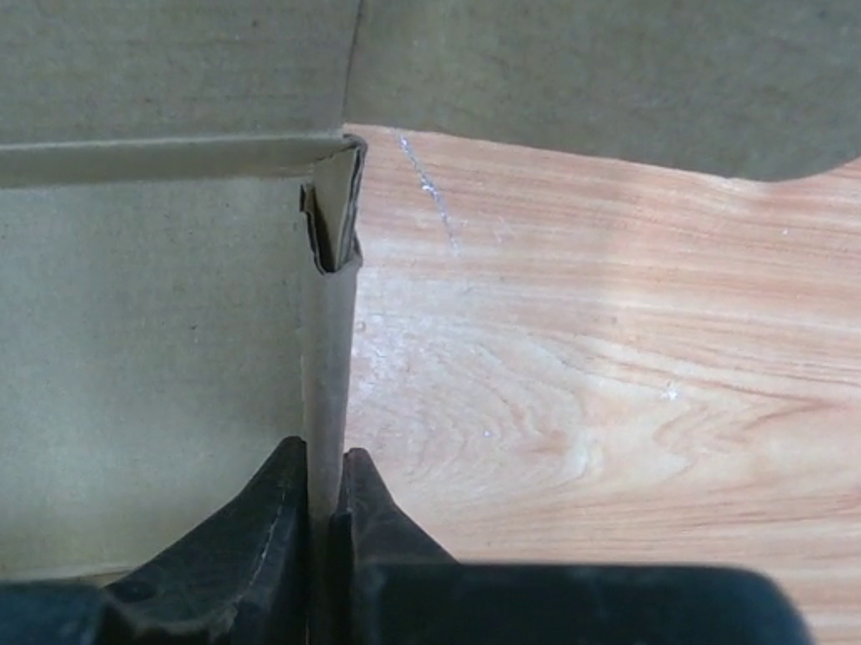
1. distance left right from fingers to the box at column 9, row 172 (cm)? No need to be exact.
Left 6cm
2. The box is how far from the camera (cm)? No need to be exact.
14cm
